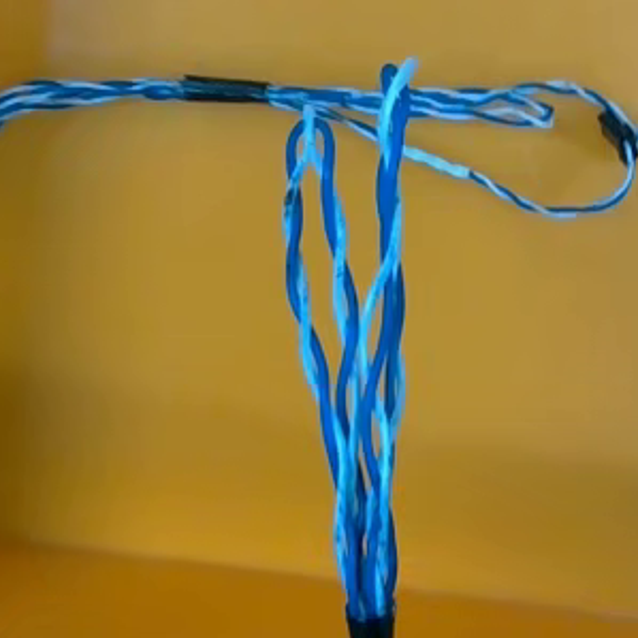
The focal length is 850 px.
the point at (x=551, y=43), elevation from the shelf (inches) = 0.0
